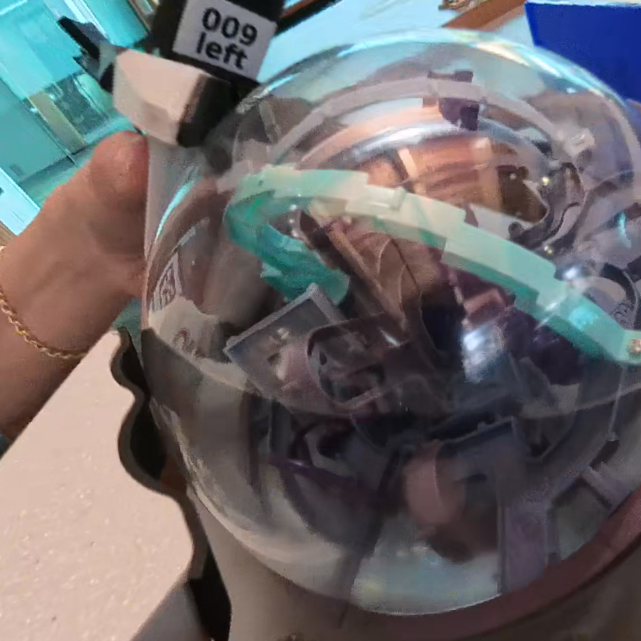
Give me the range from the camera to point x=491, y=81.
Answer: 11.3 cm
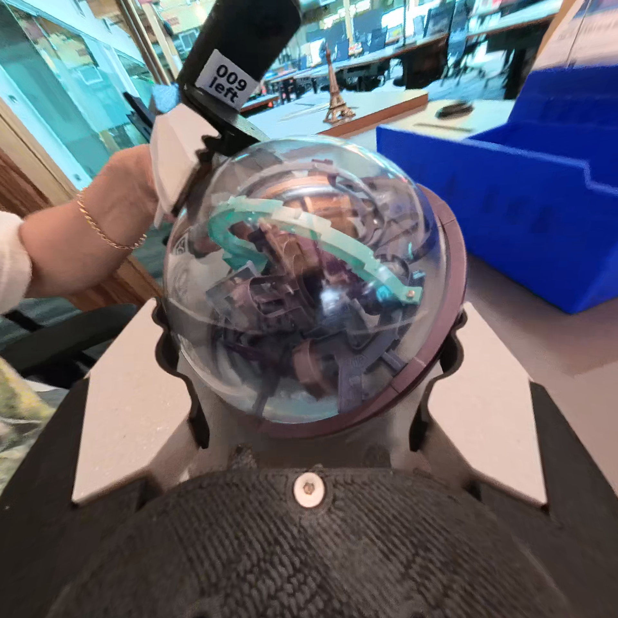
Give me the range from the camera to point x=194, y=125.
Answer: 14.4 cm
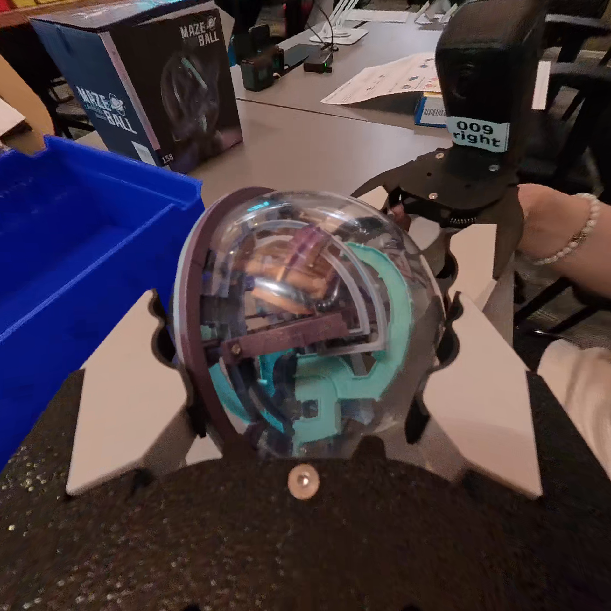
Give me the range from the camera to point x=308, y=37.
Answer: 94.2 cm
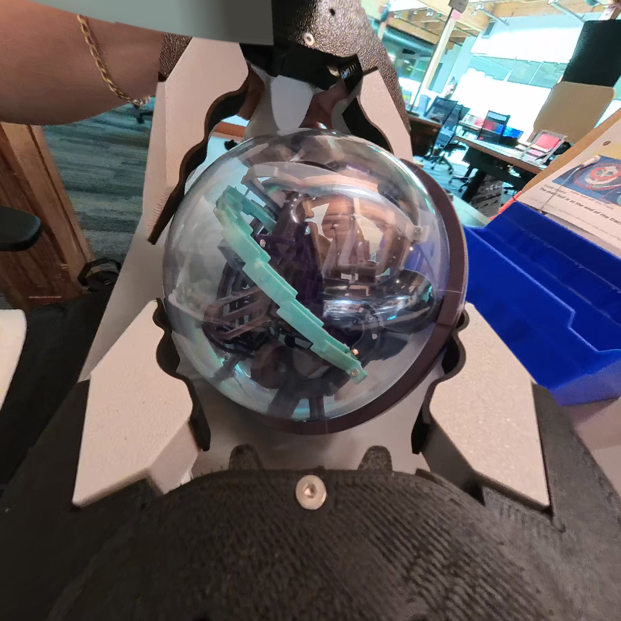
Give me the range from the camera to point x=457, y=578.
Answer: 4.0 cm
